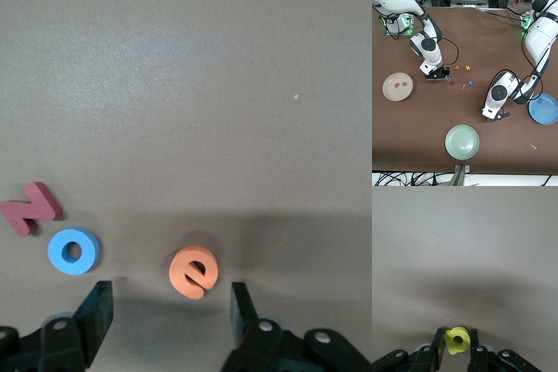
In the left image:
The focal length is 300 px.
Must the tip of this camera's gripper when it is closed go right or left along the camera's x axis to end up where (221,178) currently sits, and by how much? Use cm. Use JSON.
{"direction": "right", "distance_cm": 2.6}

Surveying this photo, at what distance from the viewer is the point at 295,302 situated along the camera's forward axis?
0.16m

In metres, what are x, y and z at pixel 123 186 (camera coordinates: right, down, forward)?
(-0.033, 0.000, 0.162)

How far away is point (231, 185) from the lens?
0.16 m

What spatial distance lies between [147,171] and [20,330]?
0.386 feet

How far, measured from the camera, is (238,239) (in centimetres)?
16.2

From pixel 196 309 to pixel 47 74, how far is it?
0.15 metres

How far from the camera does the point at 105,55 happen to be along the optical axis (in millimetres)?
156

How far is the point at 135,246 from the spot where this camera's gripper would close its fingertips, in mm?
35

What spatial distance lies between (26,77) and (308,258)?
179 millimetres

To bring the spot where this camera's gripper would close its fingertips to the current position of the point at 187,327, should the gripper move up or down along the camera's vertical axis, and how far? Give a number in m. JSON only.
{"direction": "down", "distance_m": 0.019}

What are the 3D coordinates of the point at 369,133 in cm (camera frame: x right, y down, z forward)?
(9.6, -2.7, 15.4)

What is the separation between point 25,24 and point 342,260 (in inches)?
8.26

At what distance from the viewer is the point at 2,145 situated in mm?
163

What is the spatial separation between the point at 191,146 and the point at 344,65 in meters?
0.09

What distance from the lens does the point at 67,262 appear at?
16.0cm

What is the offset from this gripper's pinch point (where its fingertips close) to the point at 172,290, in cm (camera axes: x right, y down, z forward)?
(-0.1, -0.2, 0.3)

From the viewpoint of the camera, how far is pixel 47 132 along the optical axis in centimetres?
16.1

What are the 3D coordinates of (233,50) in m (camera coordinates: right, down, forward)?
(0.025, -0.070, 0.153)

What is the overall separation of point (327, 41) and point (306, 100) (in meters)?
0.03

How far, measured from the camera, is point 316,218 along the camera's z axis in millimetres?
159

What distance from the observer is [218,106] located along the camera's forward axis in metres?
0.16
